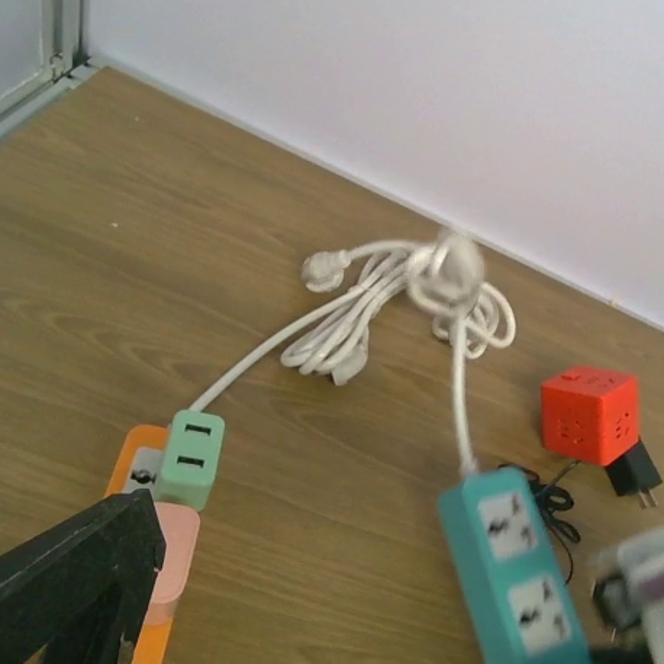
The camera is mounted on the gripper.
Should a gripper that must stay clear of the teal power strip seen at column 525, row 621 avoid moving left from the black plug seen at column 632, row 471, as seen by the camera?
yes
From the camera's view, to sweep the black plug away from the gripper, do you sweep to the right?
yes
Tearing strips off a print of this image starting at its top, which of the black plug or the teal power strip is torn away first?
the black plug
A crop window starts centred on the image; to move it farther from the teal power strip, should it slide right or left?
left
